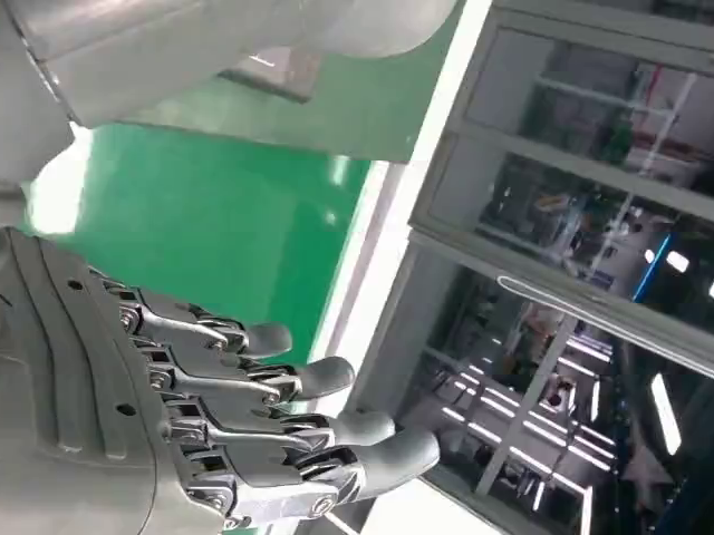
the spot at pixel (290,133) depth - 0.454 m
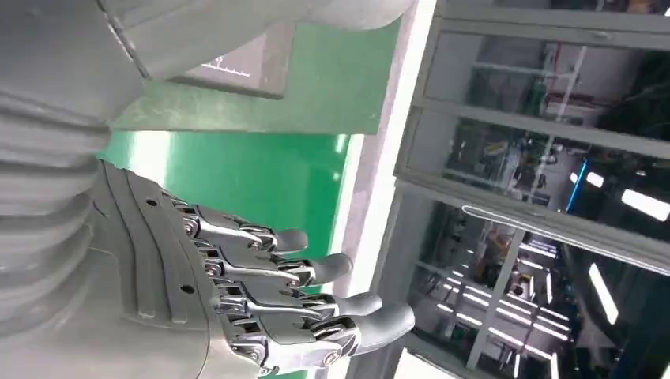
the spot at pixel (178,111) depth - 0.324 m
